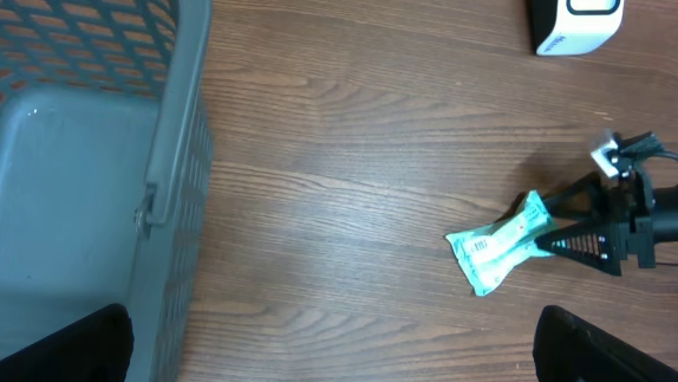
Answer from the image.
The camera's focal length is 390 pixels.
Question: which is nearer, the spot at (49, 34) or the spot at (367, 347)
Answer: The spot at (49, 34)

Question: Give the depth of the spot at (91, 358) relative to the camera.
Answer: About 0.079 m

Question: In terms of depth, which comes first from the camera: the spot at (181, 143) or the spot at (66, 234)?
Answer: The spot at (181, 143)

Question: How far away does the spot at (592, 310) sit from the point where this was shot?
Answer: About 0.498 m

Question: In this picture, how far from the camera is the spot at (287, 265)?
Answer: About 0.458 m

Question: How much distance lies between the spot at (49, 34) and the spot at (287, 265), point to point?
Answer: About 0.321 m

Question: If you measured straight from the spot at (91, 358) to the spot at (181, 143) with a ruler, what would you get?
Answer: About 0.132 m

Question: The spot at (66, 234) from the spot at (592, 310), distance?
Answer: About 0.649 m

